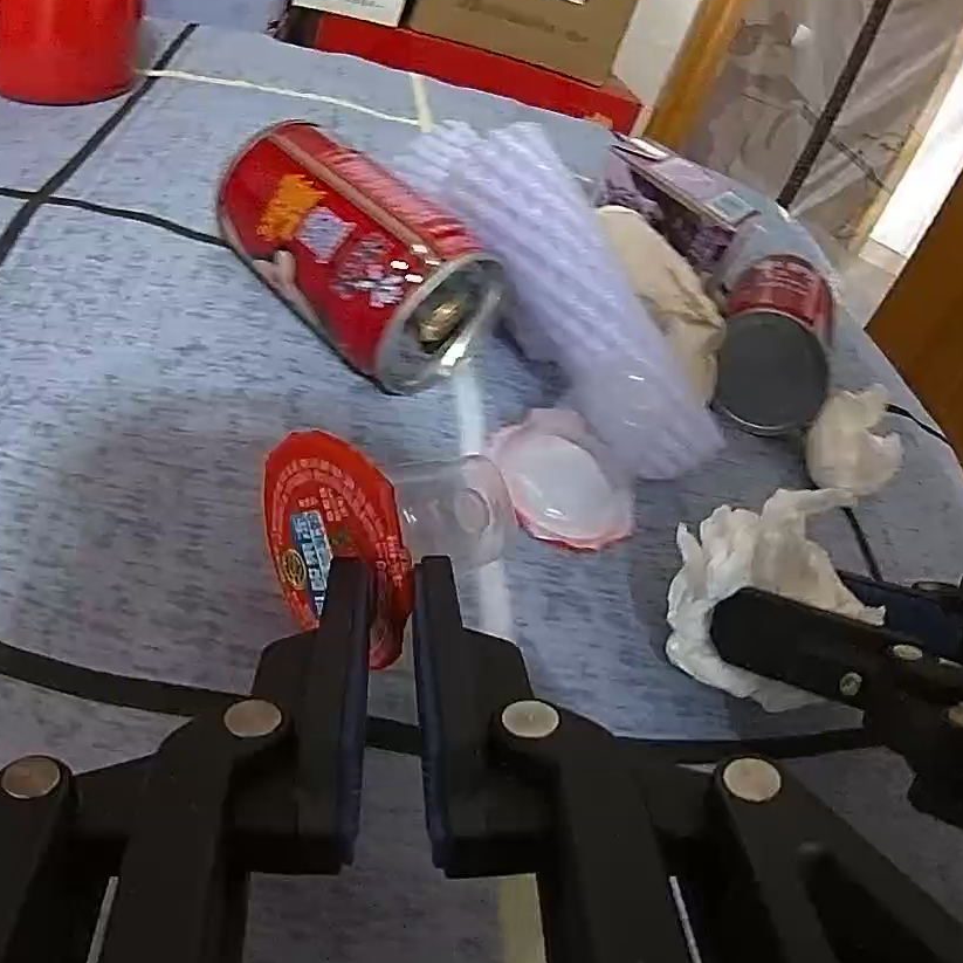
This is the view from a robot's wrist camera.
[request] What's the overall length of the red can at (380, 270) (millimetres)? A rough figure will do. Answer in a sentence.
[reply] The true length of the red can at (380, 270), not its pixel size, is 95 millimeters.
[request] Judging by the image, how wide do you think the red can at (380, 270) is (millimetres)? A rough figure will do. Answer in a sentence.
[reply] The true width of the red can at (380, 270) is 48 millimeters.
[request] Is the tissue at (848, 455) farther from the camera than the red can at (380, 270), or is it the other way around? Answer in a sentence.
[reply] Checking the tissue at (848, 455) against the red can at (380, 270), the farther from the camera turns out to be the tissue.
